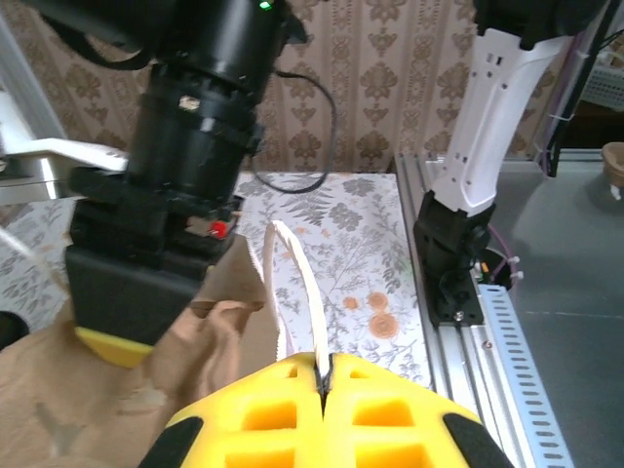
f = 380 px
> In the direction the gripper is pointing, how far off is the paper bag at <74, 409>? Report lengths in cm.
about 5.1 cm
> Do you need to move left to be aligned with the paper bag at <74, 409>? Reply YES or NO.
YES
